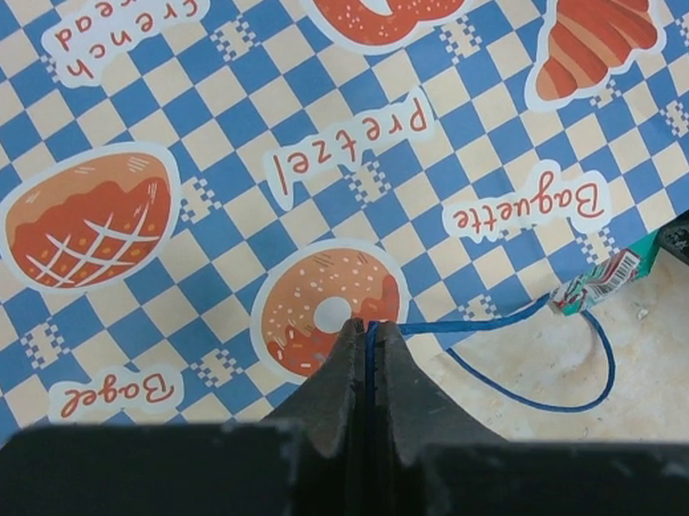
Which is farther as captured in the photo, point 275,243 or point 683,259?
point 683,259

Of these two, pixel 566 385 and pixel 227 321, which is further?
pixel 566 385

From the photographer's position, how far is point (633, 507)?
0.105 ft

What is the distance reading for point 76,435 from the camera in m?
0.038

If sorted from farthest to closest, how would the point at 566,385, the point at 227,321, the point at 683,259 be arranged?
the point at 566,385
the point at 683,259
the point at 227,321

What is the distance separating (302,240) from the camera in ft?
0.613

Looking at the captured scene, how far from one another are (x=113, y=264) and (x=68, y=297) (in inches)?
0.75

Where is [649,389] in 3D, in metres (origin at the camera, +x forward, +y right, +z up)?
(0.325, 0.195, -0.084)

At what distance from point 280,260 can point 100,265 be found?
0.203 ft

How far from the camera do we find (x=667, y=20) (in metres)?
0.188

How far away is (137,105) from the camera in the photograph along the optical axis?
186 millimetres

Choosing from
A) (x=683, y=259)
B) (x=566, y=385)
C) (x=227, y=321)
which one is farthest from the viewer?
(x=566, y=385)

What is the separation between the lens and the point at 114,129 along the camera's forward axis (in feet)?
0.607

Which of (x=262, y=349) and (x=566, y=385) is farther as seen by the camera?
(x=566, y=385)

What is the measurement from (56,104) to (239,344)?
0.105 m

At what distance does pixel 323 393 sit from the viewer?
96 millimetres

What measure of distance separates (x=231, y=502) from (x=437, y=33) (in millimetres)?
187

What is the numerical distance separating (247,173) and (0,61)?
0.307 feet

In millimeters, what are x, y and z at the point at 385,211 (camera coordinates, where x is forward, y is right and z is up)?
(188, 14, 17)

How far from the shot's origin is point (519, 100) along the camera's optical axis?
7.44 inches

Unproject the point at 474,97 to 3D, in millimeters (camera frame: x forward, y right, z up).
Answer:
(188, 46, 58)

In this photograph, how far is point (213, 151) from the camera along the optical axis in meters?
0.187

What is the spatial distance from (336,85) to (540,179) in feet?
0.268
